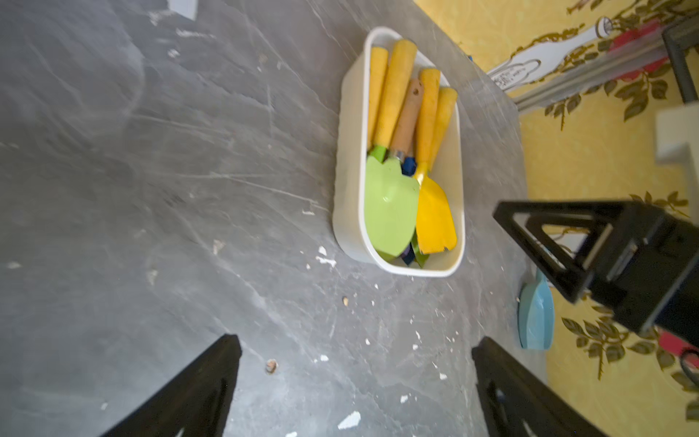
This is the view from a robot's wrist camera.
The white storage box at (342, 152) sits 0.259 metres from the camera.
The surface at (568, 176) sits 0.624 metres from the camera.
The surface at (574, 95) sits 0.641 metres from the camera.
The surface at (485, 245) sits 0.458 metres from the camera.
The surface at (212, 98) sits 0.207 metres from the camera.
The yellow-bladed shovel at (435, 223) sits 0.291 metres from the camera.
